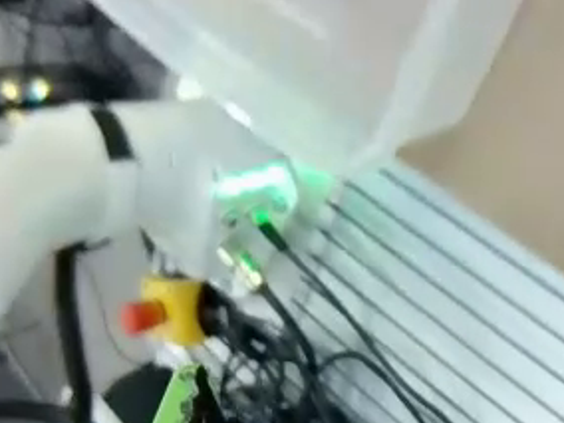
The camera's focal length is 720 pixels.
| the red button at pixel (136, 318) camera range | 82.3 centimeters. |
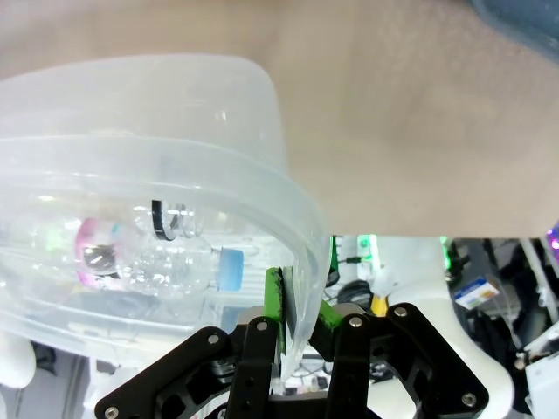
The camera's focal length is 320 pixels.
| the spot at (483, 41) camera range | 20.3 centimeters. |
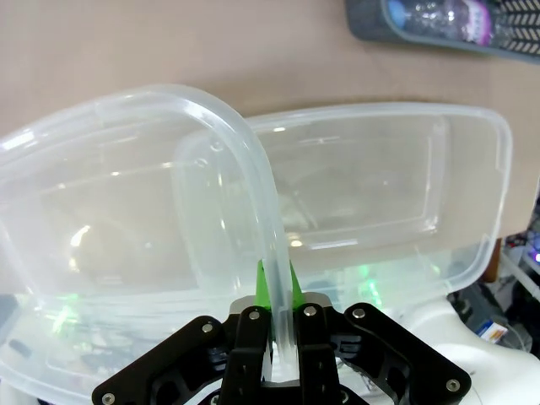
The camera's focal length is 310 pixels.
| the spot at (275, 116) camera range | 31.1 centimeters. |
